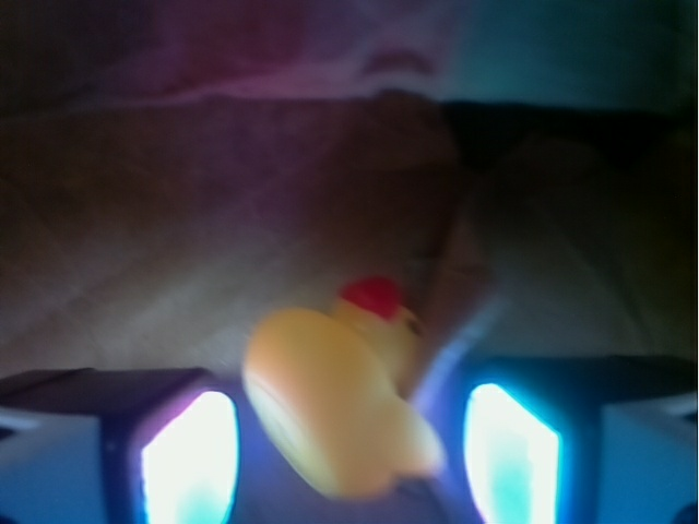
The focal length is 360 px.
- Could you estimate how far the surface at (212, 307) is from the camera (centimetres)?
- 7.4 centimetres
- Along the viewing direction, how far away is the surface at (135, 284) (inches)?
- 2.8 inches
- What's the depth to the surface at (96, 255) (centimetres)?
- 6.8 centimetres
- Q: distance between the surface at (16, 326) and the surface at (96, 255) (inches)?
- 0.9 inches
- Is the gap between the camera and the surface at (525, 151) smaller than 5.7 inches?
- yes
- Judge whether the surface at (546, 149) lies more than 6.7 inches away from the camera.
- no
